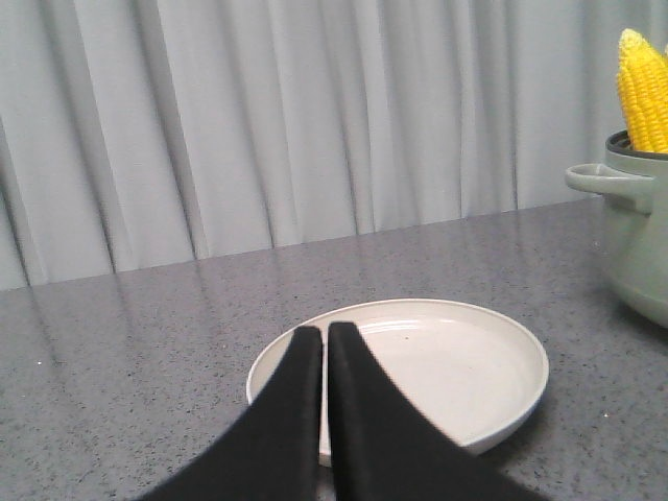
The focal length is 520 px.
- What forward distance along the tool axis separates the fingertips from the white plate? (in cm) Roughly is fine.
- 21cm
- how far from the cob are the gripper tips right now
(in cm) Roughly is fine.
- 39cm
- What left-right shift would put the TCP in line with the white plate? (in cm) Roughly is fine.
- Right 11cm
